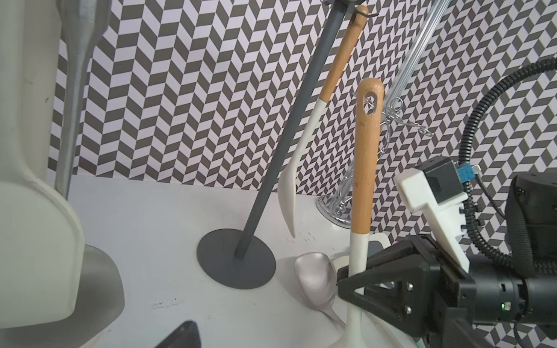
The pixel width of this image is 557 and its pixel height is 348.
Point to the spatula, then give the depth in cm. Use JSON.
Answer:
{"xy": [362, 182], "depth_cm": 21.2}

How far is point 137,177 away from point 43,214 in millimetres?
374

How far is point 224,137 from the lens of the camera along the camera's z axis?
0.601 m

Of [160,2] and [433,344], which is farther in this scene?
[160,2]

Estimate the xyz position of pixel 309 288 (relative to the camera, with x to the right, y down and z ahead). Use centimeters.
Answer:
(5.6, 18.8, 43.4)

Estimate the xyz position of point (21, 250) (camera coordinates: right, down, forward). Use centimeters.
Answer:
(-17.0, 4.9, 19.2)

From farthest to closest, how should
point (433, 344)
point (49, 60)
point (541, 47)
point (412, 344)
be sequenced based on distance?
point (541, 47) > point (412, 344) > point (433, 344) > point (49, 60)

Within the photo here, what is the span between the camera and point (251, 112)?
1.985 feet

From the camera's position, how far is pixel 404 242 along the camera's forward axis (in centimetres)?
24.6

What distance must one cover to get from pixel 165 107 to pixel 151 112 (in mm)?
26

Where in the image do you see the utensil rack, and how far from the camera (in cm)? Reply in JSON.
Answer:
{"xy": [284, 144], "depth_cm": 38.4}

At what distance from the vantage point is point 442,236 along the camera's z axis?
0.201 metres

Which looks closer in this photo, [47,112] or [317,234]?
[47,112]

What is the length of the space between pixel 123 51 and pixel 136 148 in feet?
0.526

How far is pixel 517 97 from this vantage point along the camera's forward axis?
568 mm

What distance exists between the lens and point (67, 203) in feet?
0.657

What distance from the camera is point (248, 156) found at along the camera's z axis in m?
0.662

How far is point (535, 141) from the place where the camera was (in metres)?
0.535

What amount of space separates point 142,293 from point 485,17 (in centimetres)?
96.2
